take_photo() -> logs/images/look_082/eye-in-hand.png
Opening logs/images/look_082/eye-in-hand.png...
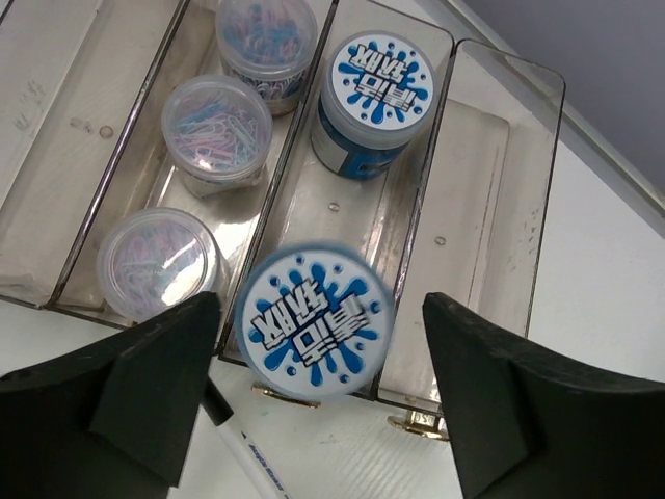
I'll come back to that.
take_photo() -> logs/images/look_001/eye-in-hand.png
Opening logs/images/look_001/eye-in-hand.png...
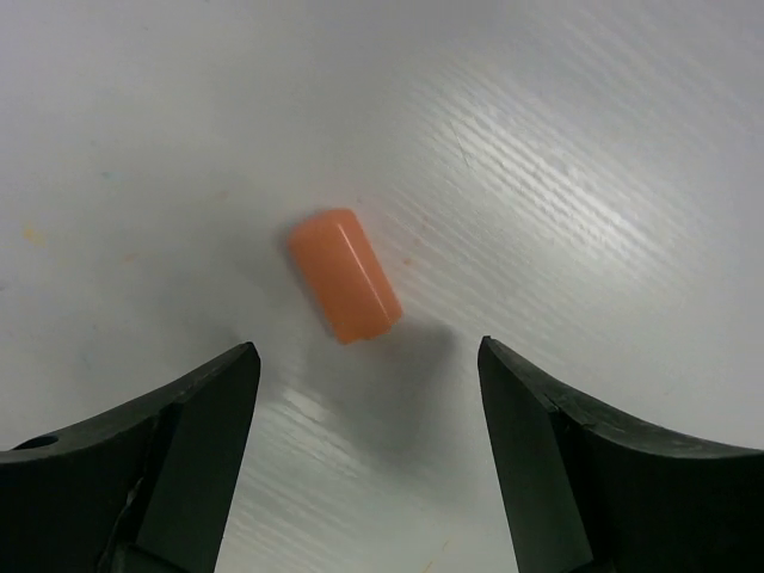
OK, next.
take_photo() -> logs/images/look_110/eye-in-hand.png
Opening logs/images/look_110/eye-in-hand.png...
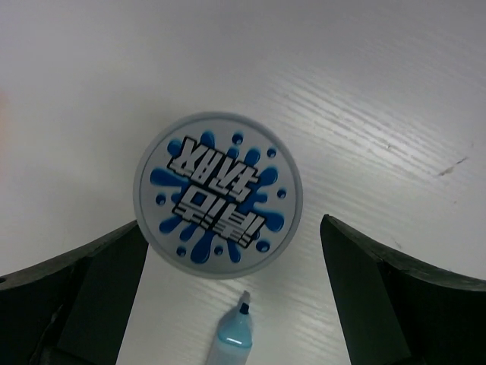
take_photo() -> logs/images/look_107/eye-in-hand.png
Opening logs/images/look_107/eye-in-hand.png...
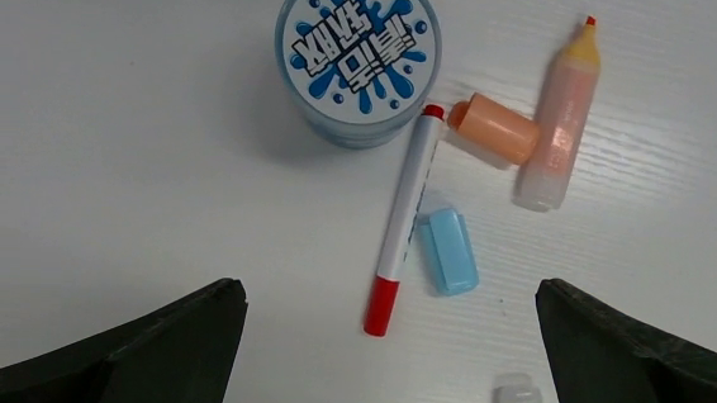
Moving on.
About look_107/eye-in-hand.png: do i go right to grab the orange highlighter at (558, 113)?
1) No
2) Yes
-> 2) Yes
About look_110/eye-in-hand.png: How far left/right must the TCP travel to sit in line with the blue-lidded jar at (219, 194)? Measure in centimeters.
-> left: 0.4 cm
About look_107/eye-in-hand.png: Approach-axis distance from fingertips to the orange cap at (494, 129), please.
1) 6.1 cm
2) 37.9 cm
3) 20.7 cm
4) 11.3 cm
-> 4) 11.3 cm
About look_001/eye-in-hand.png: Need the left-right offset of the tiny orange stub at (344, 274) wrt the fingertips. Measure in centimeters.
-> left: 0.8 cm
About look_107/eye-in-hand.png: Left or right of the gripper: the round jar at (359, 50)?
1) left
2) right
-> 1) left
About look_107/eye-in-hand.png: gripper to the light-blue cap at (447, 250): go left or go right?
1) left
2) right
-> 2) right
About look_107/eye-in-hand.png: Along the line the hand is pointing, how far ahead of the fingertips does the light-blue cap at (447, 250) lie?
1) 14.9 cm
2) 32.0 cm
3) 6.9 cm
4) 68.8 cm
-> 3) 6.9 cm
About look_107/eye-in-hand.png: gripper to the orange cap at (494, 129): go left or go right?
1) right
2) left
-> 1) right
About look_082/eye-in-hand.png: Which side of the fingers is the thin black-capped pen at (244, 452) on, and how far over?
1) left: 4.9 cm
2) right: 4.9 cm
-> 1) left: 4.9 cm
